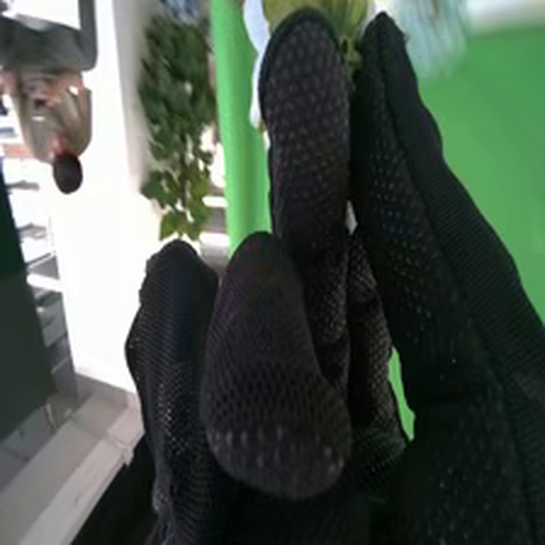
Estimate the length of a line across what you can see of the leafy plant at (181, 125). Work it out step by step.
Actual span ≈ 58.1 cm
Edges: (150, 127), (208, 125)
Span in pixels = √((208 − 150)² + (127 − 125)²) = 58 px
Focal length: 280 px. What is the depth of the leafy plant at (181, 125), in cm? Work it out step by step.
Depth = focal length × actual span ÷ span in pixels = 280 × 58.1 ÷ 58 = 280.5 cm
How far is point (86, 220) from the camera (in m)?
2.849
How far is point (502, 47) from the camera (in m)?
0.918
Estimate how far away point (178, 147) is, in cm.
283.2
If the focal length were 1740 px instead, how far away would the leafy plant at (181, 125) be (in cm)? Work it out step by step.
Depth = focal length × actual span ÷ span in pixels = 1740 × 58.1 ÷ 58 = 1743.0 cm
